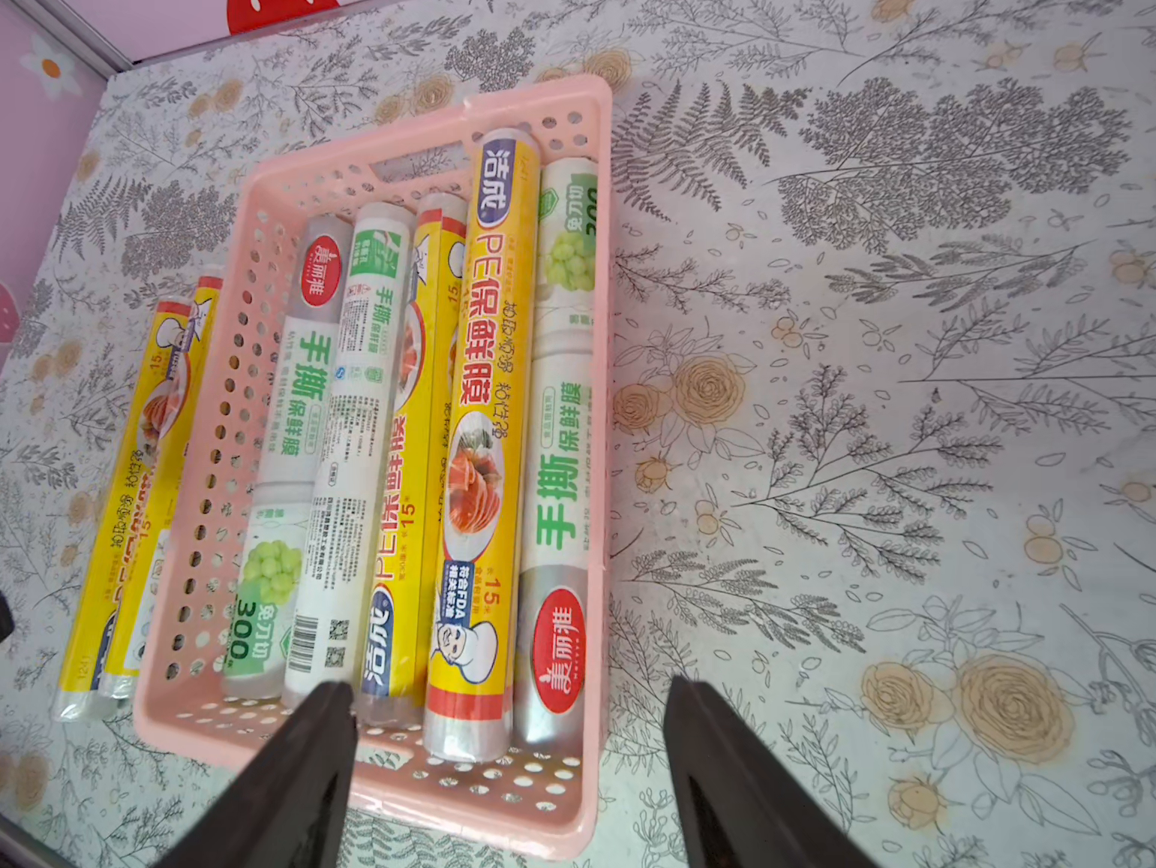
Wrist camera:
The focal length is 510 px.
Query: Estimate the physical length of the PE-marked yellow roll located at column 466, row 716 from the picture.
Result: 12 inches
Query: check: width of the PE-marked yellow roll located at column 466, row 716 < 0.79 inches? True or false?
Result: false
